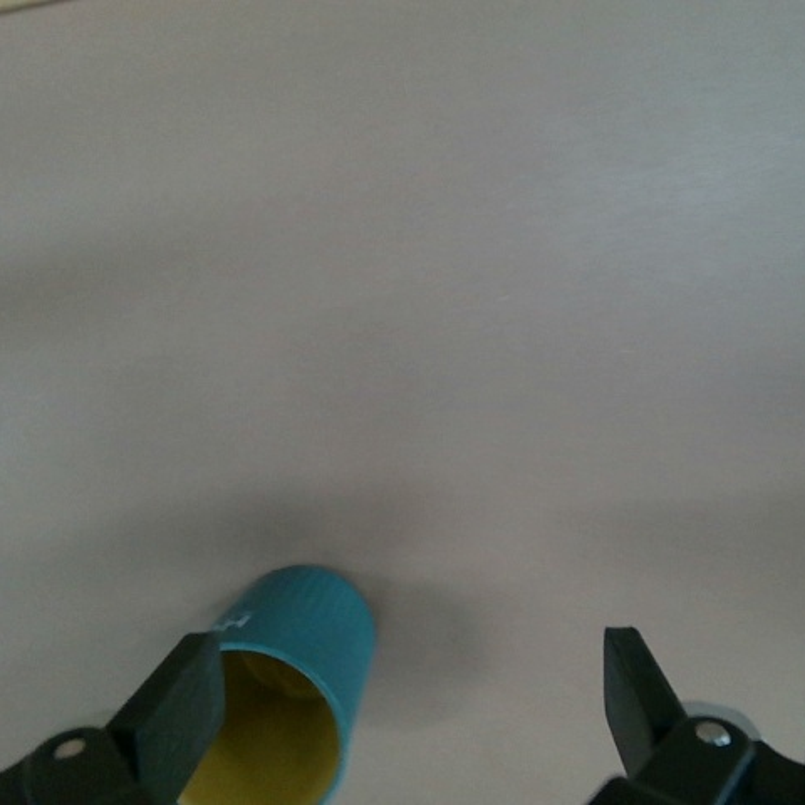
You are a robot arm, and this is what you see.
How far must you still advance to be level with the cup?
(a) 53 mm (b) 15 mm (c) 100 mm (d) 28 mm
c
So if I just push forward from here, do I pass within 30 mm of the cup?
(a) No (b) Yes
a
